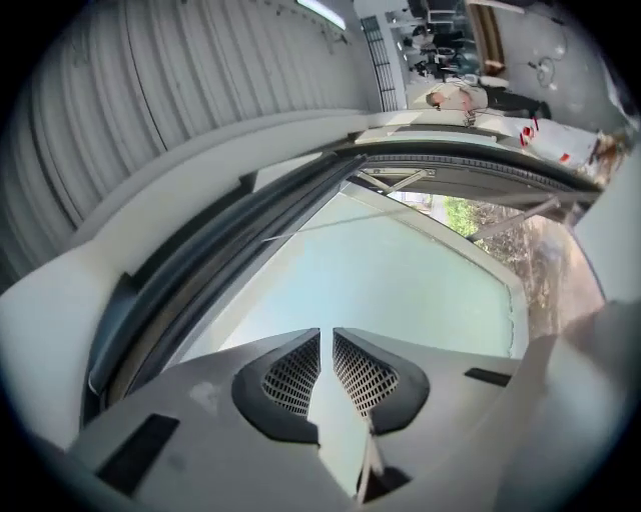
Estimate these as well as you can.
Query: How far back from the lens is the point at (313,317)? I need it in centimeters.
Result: approximately 26.4 centimeters
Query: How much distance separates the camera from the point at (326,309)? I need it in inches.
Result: approximately 10.8 inches
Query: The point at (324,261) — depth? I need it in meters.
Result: approximately 0.334 meters
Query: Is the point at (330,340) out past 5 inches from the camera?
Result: yes
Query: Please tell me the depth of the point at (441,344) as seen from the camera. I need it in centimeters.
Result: approximately 23.4 centimeters
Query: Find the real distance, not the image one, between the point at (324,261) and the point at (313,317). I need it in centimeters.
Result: approximately 12.3 centimeters
